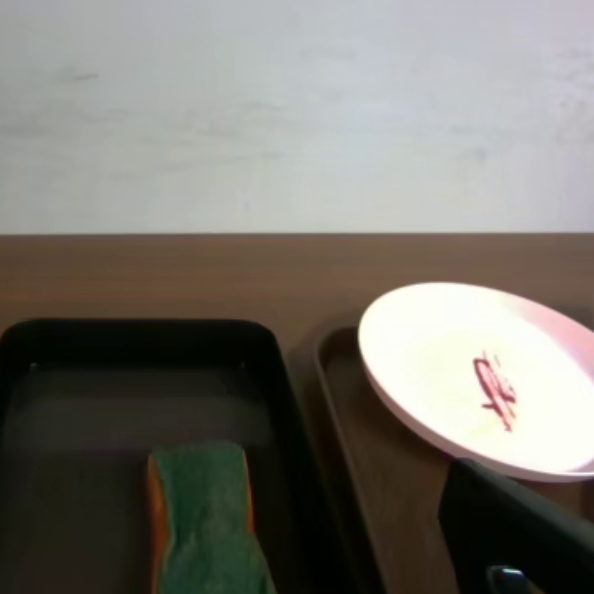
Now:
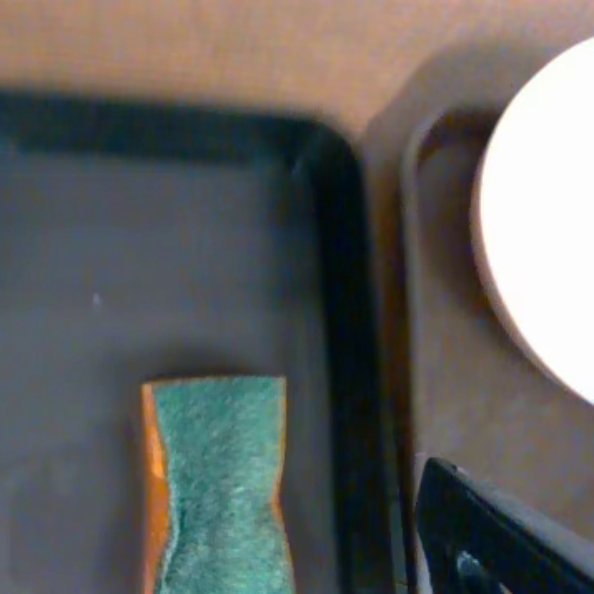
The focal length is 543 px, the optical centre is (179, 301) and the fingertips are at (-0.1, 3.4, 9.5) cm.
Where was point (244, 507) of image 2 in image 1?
[222, 515]
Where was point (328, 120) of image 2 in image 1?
[253, 320]
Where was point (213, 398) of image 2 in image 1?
[195, 452]
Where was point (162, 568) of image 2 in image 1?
[163, 557]
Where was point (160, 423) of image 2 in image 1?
[159, 469]
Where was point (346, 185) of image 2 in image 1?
[268, 349]
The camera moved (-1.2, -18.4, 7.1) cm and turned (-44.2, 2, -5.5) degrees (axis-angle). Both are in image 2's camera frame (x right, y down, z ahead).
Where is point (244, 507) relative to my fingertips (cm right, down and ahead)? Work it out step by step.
In image 1: (222, 515)
Lens distortion: small
With the camera's turn undone = (222, 515) rotated by (44.2, -2, 5.5) degrees = (203, 77)
Disparity in y = 77 - 507 = -430 px
Pixels from centre = 77 - 301 = -224 px
Depth = (focal length * move down - pixels from centre * move ahead) / disparity = (543 * (-18.4) - (-224) * 7.1) / (-430) = (-9991.2 - (-1590.4)) / (-430) = -8400.8 / (-430) = 19.5 cm
Right of the camera = (x - centre x) * depth / focal length = (244 - 179) * 19.5 / 543 = 2.3 cm
Down from the camera = (y - centre y) * depth / focal length = (507 - 301) * 19.5 / 543 = 7.4 cm
From the fingertips = (right, down, depth) - fingertips = (2.3, 7.4, 19.5) - (-0.1, 3.4, 9.5) = (2.4, 4.0, 10.0) cm
If I closed now, would that point be between the fingertips? no
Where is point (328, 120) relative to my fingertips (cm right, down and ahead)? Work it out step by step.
In image 1: (253, 320)
Lens distortion: small
With the camera's turn undone = (253, 320) rotated by (44.2, -2, 5.5) degrees = (277, -179)
Disparity in y = -179 - 120 = -299 px
Pixels from centre = -179 - 301 = -480 px
Depth = (focal length * move down - pixels from centre * move ahead) / disparity = (543 * (-18.4) - (-480) * 7.1) / (-299) = (-9991.2 - (-3408)) / (-299) = -6583.2 / (-299) = 22.0 cm
Right of the camera = (x - centre x) * depth / focal length = (328 - 179) * 22.0 / 543 = 6.0 cm
Down from the camera = (y - centre y) * depth / focal length = (120 - 301) * 22.0 / 543 = -7.3 cm
From the fingertips = (right, down, depth) - fingertips = (6.0, -7.3, 22.0) - (-0.1, 3.4, 9.5) = (6.1, -10.7, 12.5) cm
If I closed now, would that point be between the fingertips? no
